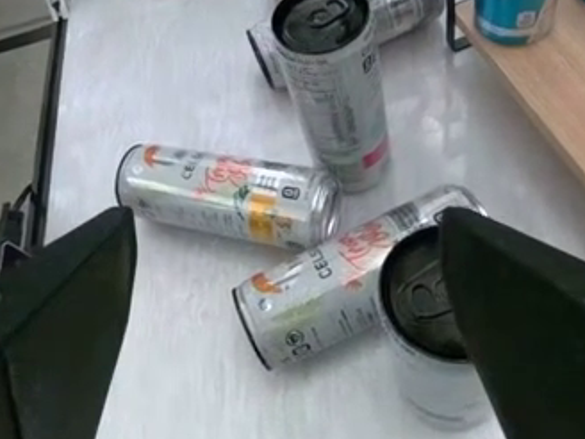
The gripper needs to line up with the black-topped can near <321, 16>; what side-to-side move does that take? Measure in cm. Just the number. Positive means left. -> -3.5
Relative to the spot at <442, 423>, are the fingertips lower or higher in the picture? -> higher
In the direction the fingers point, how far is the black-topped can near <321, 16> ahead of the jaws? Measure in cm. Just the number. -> 22.8
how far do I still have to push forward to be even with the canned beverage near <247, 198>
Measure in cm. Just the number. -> 25.1
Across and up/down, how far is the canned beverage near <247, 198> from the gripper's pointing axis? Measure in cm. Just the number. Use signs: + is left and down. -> [0.5, 11.3]
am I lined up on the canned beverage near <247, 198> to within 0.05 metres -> no
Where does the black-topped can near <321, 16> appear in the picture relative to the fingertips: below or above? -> above
